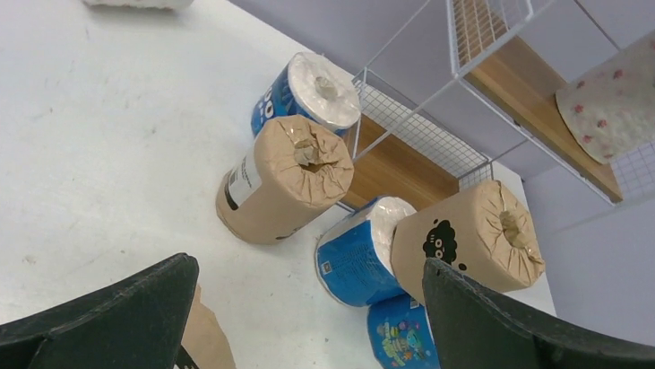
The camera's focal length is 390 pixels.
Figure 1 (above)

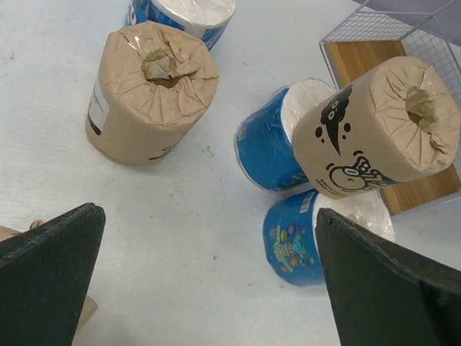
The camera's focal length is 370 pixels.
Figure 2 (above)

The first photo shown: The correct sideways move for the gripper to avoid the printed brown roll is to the left.
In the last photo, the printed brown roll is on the left.
